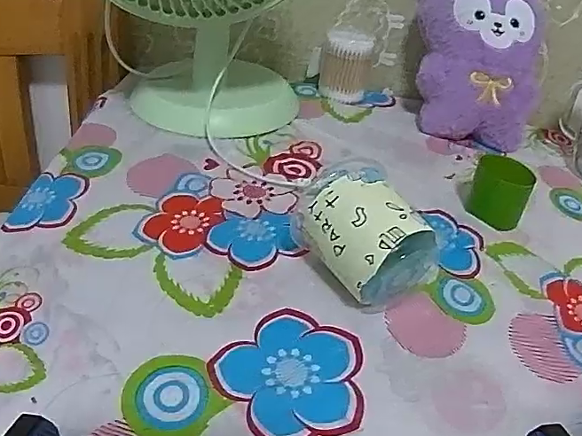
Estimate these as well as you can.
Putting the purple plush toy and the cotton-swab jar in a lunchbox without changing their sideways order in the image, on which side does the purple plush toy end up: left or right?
Right
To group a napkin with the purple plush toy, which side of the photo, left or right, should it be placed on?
Right
